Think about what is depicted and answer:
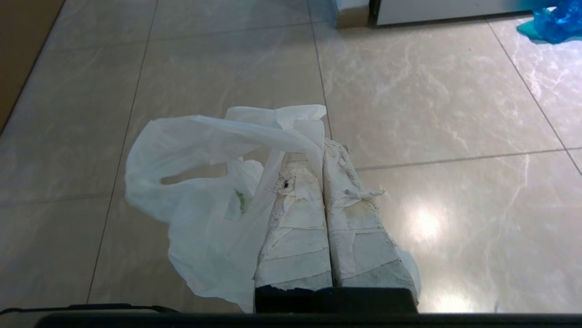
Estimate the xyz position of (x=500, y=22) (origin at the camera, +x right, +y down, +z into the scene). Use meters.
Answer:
(0.735, -0.505, 1.015)

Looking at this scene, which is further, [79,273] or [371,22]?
[371,22]

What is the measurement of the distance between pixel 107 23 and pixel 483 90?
138.7 cm

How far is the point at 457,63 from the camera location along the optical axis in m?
0.940

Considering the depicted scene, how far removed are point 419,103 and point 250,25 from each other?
2.189 ft

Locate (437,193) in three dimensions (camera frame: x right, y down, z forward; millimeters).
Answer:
(368, 69, 735)

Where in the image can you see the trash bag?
(204, 182)

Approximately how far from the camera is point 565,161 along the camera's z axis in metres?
0.757

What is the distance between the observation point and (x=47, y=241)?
735 millimetres

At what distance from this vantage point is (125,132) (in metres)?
0.885

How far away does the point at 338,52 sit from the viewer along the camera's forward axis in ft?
3.262

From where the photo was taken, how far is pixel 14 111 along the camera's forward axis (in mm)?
953

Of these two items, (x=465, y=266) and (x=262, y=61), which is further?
(x=262, y=61)

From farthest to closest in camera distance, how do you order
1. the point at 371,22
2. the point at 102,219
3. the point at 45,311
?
the point at 371,22, the point at 102,219, the point at 45,311

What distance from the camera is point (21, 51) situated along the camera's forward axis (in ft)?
3.298

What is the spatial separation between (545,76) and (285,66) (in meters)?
0.816

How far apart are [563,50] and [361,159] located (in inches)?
31.52

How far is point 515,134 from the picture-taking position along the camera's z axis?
2.637 feet
